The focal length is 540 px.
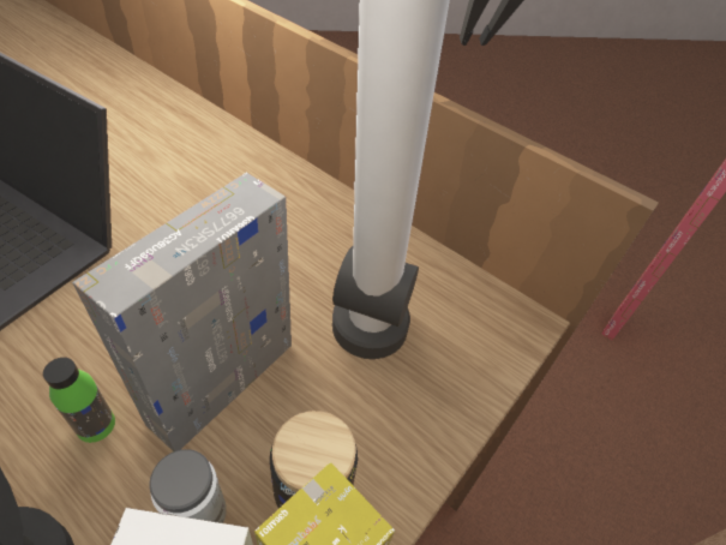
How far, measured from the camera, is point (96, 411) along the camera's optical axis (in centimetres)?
59.6

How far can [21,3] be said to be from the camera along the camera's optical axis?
131.0cm

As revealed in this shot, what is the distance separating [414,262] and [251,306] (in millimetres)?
338

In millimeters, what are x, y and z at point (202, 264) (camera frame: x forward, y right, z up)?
(481, -143, 7)

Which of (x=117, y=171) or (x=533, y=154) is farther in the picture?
(x=117, y=171)

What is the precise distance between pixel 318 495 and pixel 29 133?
69.8 centimetres

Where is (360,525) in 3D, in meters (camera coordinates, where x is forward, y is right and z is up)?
(0.394, -0.002, -0.184)

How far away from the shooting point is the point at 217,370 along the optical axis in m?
0.60

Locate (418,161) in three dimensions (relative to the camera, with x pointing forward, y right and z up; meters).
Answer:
(0.482, 0.049, 0.099)

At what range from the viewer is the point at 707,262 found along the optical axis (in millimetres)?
2146

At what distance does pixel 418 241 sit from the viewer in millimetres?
885

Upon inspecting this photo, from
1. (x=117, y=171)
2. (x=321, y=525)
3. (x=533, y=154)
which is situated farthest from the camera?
(x=117, y=171)

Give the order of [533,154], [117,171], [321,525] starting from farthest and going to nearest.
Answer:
[117,171], [533,154], [321,525]

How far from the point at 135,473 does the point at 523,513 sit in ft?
3.83

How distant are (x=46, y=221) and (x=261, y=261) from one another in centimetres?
47.6

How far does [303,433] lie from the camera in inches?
21.33

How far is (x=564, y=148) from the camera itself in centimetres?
258.5

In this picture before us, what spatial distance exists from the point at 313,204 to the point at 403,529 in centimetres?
53.4

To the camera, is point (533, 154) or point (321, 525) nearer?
point (321, 525)

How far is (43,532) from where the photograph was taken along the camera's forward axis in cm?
53.3

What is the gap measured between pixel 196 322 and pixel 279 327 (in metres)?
0.16

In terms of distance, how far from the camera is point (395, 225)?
0.54 metres
